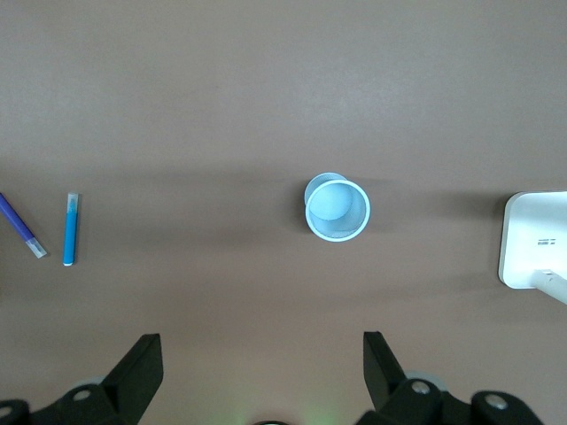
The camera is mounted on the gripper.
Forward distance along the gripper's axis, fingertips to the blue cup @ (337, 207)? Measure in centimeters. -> Still 41.4cm.
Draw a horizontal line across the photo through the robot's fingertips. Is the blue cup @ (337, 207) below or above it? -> The blue cup @ (337, 207) appears above the robot's fingertips in the photo.
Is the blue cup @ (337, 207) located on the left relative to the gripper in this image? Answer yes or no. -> no
